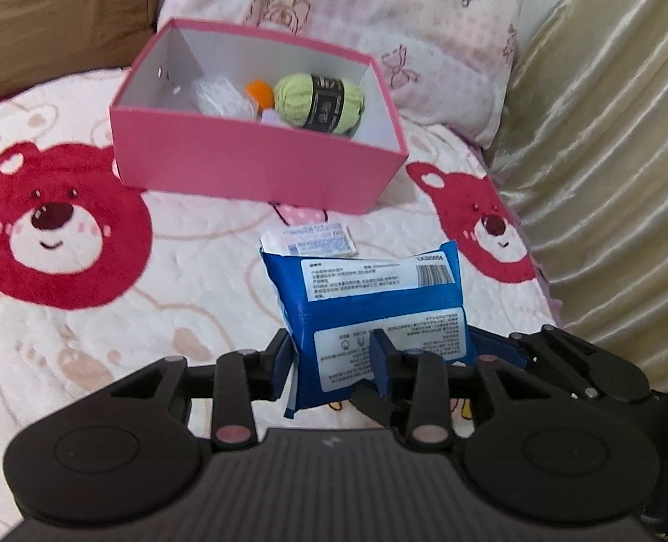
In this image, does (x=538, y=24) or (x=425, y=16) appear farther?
(x=538, y=24)

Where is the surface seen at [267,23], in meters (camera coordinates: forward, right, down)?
(0.392, -0.098, -0.367)

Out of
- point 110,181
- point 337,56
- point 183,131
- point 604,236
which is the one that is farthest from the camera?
point 604,236

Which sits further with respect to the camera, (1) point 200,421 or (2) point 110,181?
(2) point 110,181

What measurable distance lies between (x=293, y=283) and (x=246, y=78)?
0.385m

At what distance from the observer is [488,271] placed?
16.83 inches

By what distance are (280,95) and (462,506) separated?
0.438 m

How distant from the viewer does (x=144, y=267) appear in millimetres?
273

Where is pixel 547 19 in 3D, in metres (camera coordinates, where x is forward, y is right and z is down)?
(0.570, 0.588, -0.679)

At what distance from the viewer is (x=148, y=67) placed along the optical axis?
283mm

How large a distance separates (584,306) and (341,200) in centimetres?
67.0

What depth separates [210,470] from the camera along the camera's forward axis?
0.049m

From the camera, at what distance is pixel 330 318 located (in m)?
0.147

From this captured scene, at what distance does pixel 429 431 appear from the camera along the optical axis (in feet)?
0.196

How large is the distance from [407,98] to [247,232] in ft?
1.231

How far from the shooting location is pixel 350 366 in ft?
0.481

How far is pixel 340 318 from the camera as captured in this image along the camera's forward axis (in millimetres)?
149

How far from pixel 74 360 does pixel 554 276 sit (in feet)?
2.880

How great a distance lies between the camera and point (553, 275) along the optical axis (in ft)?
2.229

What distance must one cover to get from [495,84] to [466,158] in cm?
17.7

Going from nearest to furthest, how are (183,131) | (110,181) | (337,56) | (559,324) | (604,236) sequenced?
(183,131), (110,181), (337,56), (559,324), (604,236)

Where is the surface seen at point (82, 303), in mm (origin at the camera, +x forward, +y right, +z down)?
(232, -220, 31)

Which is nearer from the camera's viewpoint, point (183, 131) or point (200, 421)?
point (200, 421)
